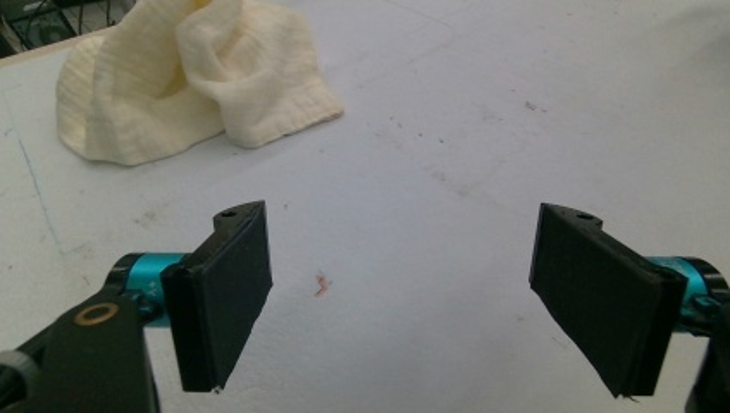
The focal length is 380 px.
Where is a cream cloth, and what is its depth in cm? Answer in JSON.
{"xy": [202, 69], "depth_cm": 22.5}
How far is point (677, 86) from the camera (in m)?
0.268
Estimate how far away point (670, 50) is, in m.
0.302
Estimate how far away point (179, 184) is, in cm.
22.0
